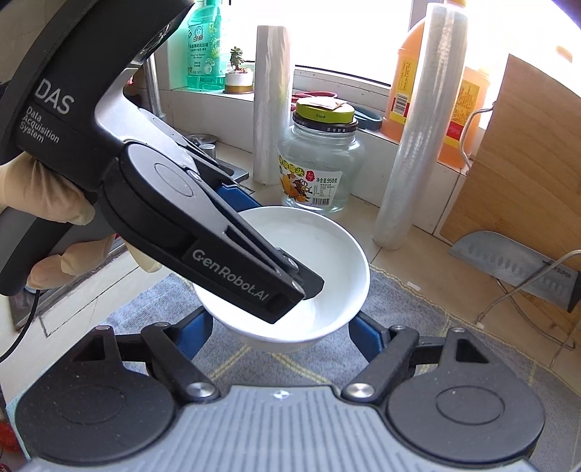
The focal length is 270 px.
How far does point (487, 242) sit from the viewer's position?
230mm

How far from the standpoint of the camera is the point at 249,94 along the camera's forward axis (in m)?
0.478

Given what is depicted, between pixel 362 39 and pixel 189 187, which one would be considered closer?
pixel 189 187

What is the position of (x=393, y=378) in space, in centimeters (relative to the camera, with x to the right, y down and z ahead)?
(3.0, 3.5, 6.3)

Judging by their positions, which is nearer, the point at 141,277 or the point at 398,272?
the point at 141,277

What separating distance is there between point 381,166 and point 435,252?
0.475 feet

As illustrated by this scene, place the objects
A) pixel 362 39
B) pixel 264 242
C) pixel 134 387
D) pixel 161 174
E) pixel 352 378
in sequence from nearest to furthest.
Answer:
pixel 134 387 < pixel 161 174 < pixel 264 242 < pixel 352 378 < pixel 362 39

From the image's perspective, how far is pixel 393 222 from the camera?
306mm

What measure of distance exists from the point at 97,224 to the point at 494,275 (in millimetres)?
347

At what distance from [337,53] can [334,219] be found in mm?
350

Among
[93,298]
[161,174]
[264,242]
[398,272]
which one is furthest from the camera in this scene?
[398,272]

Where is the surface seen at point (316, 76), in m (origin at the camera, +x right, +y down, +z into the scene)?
(0.068, -0.337, 0.451)

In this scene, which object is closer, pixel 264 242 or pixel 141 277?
pixel 264 242

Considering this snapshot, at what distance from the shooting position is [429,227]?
0.355m

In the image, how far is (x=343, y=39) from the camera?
1.308 ft

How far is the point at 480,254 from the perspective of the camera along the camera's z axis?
23.8cm

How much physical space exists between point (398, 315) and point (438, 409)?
0.755ft

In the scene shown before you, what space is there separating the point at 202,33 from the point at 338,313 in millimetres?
621

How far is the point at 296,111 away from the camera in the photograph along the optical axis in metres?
0.294

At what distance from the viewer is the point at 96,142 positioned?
0.063 meters

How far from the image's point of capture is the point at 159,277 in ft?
0.899

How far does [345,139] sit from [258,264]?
261mm

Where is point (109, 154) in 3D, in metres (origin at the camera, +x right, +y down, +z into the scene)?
(-0.052, -0.028, 0.067)
